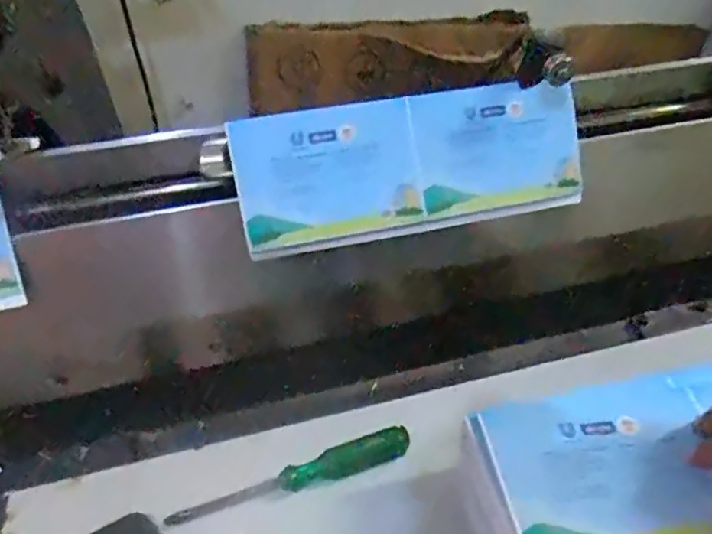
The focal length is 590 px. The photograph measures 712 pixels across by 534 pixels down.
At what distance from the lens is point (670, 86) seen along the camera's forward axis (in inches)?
22.07

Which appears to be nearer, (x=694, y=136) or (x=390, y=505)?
(x=390, y=505)

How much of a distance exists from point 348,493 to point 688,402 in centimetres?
25.9

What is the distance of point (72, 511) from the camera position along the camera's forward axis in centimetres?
44.8

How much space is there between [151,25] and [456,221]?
689 millimetres

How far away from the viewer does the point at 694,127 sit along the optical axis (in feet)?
1.903

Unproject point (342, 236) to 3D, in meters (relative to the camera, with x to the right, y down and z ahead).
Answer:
(-0.012, -0.026, 0.512)

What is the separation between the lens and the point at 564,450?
38.2 cm

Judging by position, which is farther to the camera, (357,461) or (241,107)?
(241,107)

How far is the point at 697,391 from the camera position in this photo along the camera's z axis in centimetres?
41.5

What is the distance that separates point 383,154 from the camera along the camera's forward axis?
0.518 metres

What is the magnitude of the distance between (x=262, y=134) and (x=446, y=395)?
0.271m

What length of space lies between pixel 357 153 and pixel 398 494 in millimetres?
281

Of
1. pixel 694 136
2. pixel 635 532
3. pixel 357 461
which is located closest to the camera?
pixel 635 532

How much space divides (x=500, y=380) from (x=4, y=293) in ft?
1.355

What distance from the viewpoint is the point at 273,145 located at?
1.625ft

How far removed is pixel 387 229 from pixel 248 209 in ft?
0.395

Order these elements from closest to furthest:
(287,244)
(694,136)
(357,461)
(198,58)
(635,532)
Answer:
(635,532)
(357,461)
(287,244)
(694,136)
(198,58)

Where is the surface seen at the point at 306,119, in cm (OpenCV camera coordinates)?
(-4.1, -12.4, 49.9)

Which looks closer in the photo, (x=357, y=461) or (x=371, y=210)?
(x=357, y=461)

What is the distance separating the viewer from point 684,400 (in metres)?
0.408

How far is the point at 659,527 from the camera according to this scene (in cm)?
34.1

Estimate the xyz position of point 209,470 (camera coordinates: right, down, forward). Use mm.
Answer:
(-114, 158, 467)
